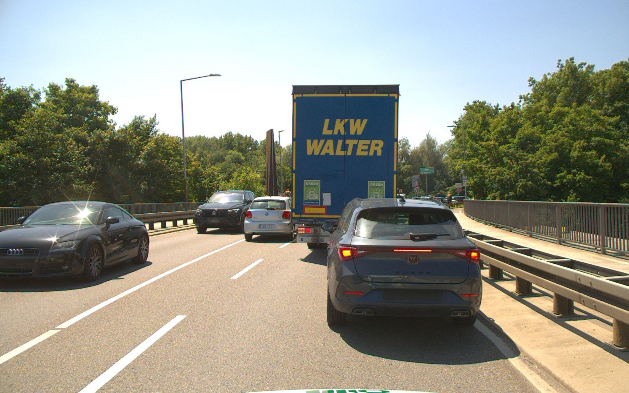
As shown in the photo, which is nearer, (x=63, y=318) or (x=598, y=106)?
(x=63, y=318)

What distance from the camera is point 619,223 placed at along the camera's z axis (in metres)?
10.1

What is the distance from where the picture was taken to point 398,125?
12556mm

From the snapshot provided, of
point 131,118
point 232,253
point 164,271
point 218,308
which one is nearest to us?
point 218,308

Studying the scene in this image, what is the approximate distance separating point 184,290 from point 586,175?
1633 inches

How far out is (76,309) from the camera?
6.91 meters

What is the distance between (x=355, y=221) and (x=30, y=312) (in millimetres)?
4322

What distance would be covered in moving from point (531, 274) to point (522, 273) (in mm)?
338

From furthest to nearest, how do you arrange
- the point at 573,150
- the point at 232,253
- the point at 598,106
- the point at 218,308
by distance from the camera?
1. the point at 598,106
2. the point at 573,150
3. the point at 232,253
4. the point at 218,308

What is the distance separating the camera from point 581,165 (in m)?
44.0

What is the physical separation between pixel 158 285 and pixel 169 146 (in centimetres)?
2878

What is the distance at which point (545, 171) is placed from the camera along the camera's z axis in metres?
44.1

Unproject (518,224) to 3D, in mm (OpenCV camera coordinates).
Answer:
(6330, 940, 16810)

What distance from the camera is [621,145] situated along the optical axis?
172 ft

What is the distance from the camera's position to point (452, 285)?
5.28m

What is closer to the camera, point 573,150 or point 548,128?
point 573,150

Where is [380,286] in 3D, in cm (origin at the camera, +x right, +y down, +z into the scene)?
(61, 89, 527)

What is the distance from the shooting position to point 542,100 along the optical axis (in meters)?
63.8

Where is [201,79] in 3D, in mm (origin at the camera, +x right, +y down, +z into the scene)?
(-7434, -6877, 33401)

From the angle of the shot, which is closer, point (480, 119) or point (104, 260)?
point (104, 260)

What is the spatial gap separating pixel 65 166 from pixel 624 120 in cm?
5802

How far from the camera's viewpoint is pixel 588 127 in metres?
49.5

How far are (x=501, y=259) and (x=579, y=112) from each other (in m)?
50.5
